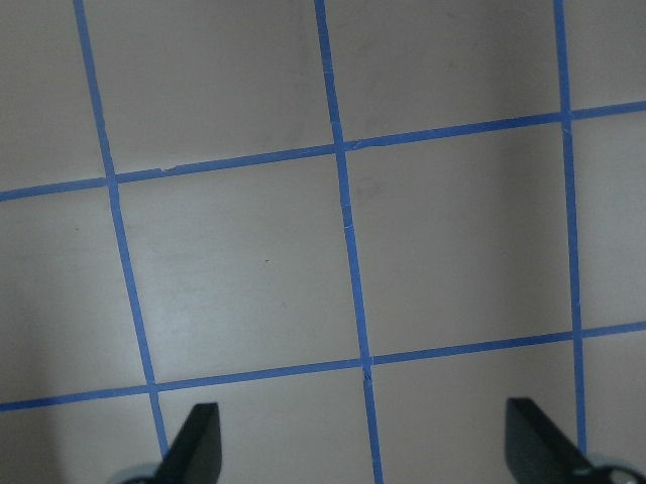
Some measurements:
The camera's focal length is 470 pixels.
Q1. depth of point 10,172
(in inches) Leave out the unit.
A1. 19.7

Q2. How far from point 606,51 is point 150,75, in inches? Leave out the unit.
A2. 18.4

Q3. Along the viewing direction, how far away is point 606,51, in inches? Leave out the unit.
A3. 18.7

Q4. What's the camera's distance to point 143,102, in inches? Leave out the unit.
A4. 19.2

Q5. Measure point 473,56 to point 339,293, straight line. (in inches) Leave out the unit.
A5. 11.2

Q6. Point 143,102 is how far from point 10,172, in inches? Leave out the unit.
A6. 6.5

